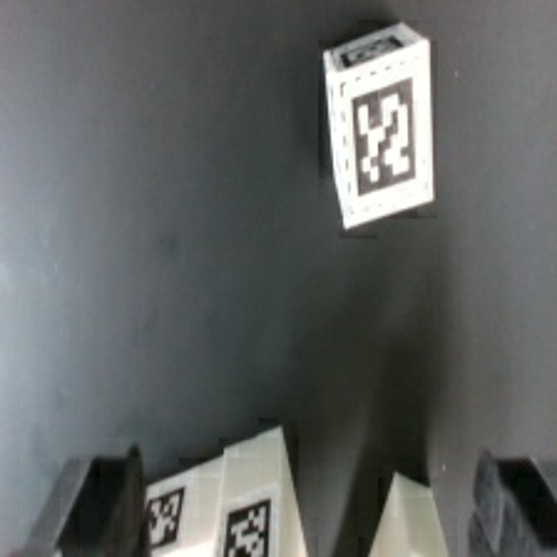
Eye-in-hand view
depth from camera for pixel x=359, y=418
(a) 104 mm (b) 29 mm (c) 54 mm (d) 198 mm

d

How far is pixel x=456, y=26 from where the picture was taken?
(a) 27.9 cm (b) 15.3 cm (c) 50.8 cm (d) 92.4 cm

b

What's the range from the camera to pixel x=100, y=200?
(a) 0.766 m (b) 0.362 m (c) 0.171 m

c

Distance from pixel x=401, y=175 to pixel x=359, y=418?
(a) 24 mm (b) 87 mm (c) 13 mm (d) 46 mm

b

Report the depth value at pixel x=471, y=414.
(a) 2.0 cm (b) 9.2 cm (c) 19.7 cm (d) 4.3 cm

c

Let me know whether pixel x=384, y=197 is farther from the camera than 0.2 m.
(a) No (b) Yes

a

